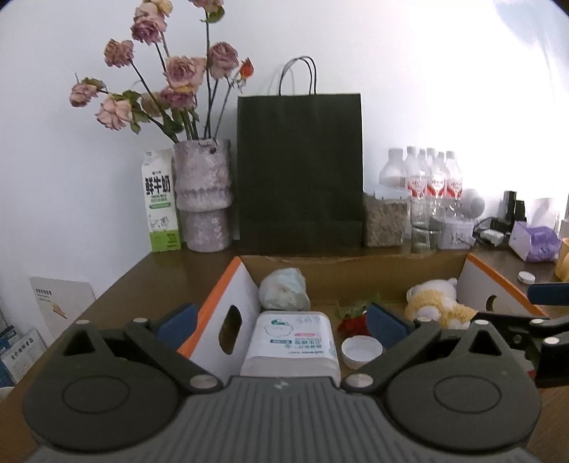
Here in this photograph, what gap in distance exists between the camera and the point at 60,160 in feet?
2.012

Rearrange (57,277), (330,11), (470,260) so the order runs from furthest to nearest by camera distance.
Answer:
(57,277)
(330,11)
(470,260)

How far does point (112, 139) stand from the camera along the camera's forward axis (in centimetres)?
60.3

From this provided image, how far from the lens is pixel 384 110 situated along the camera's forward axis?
574 mm

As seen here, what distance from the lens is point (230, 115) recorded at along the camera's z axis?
57.8 cm

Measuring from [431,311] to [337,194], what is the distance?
1.116ft

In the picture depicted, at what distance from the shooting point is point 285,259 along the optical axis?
34.4 cm

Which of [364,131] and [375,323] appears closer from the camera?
[375,323]

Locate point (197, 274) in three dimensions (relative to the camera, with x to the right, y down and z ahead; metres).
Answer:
(-0.156, 0.067, 0.468)

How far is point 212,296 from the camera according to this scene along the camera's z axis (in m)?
0.244

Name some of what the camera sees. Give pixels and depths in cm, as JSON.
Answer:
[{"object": "cardboard box", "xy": [213, 306], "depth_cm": 23.4}, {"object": "cotton-swab tub", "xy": [292, 347], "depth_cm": 17.4}]

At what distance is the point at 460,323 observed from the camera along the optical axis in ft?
0.689

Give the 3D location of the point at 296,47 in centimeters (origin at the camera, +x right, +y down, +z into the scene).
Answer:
(3.5, -46.9, 53.0)

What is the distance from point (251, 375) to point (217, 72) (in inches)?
18.71

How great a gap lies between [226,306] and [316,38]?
2.089 ft

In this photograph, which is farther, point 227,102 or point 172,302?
point 227,102

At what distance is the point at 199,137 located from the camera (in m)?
0.518

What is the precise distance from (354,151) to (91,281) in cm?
89.7
